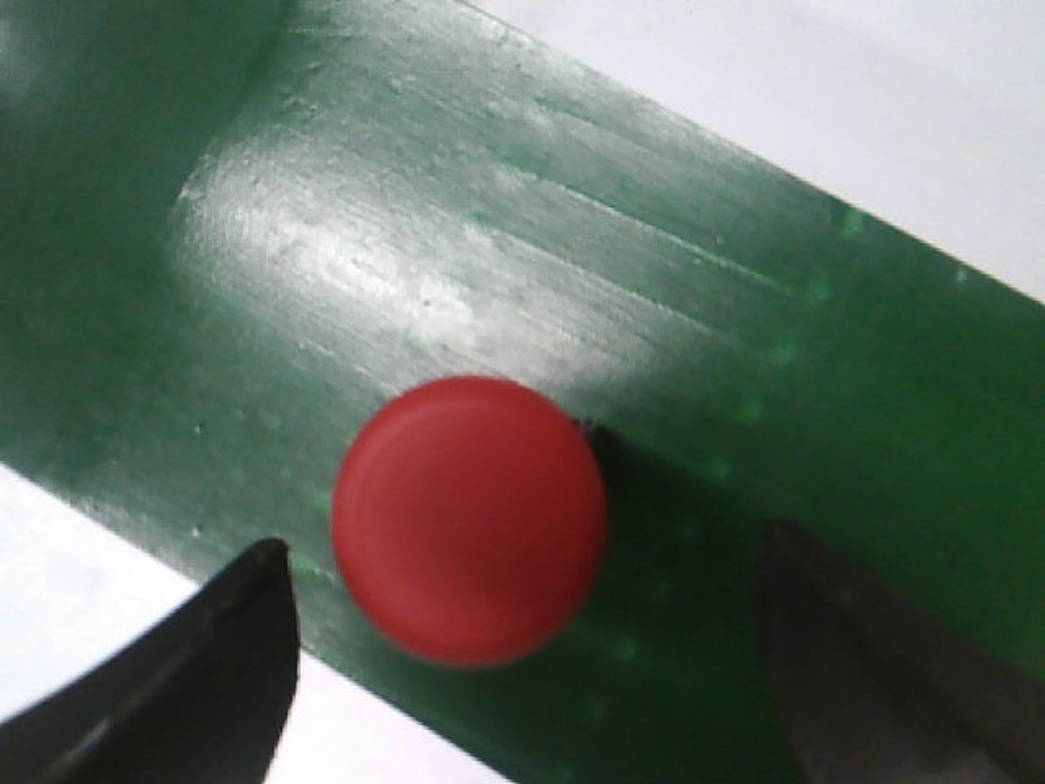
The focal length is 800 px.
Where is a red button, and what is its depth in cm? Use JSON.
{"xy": [469, 515], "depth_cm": 10.9}
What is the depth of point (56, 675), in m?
0.265
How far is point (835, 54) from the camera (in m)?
0.247
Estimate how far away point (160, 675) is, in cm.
8.0
